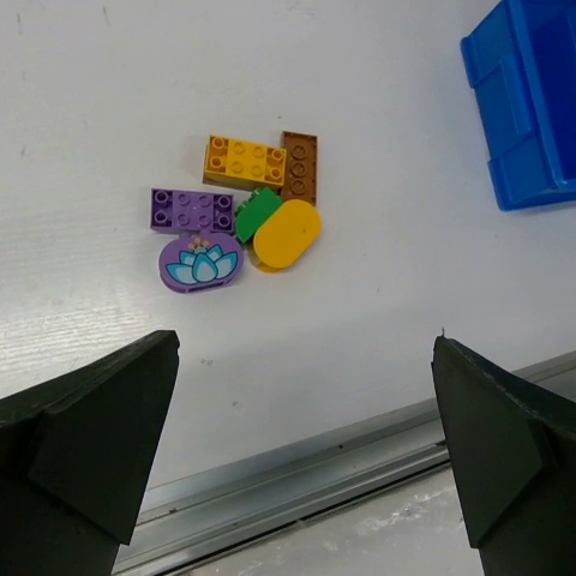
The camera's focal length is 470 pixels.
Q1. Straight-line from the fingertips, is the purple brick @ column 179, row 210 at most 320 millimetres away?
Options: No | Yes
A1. Yes

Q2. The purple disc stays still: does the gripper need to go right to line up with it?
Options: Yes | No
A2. No

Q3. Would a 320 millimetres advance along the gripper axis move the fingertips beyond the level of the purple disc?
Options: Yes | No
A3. Yes

